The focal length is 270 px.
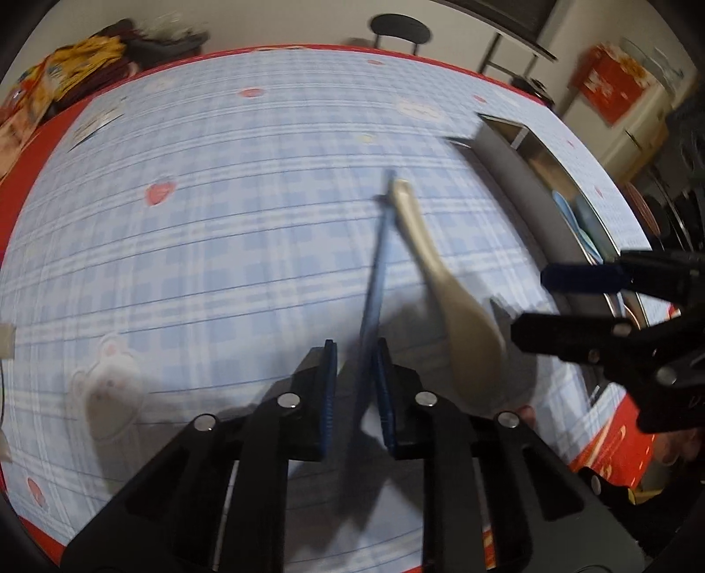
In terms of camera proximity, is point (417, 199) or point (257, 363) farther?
point (417, 199)

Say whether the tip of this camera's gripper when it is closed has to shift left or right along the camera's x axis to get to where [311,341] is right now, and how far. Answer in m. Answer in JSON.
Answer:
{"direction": "left", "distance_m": 0.020}

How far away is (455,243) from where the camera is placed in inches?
6.94

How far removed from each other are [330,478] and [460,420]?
0.075 meters

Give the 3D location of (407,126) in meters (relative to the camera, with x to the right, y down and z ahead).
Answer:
(0.055, -0.157, 0.236)

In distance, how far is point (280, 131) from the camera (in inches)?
7.81

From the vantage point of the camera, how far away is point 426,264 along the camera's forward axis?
158 mm

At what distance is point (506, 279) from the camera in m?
0.172

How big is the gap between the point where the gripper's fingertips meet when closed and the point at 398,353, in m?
0.024

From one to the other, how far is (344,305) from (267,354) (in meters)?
0.047

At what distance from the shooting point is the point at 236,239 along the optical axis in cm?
14.7

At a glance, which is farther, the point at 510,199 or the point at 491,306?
the point at 510,199

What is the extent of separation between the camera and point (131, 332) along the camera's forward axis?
11.1cm

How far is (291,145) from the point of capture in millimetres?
192

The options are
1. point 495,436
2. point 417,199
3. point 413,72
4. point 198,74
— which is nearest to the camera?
point 495,436

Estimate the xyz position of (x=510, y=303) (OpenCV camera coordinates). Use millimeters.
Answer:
(108, 14, 163)

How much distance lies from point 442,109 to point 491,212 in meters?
0.174

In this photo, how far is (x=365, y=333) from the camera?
0.137 meters

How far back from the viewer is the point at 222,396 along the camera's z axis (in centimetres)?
11.0

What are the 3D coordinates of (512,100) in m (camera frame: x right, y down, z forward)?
(0.337, -0.383, 0.400)

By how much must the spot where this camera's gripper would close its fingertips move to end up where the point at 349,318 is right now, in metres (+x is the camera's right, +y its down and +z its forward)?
(-0.001, -0.016, 0.009)

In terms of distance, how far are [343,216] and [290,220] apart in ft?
0.111

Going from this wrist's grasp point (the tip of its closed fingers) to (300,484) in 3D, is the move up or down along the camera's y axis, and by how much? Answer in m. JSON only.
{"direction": "down", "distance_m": 0.059}

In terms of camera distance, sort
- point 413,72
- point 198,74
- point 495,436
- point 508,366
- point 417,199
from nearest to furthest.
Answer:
point 495,436, point 508,366, point 417,199, point 198,74, point 413,72

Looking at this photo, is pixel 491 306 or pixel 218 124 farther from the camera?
pixel 218 124

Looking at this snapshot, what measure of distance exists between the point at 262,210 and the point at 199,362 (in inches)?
3.86

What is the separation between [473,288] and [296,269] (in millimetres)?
110
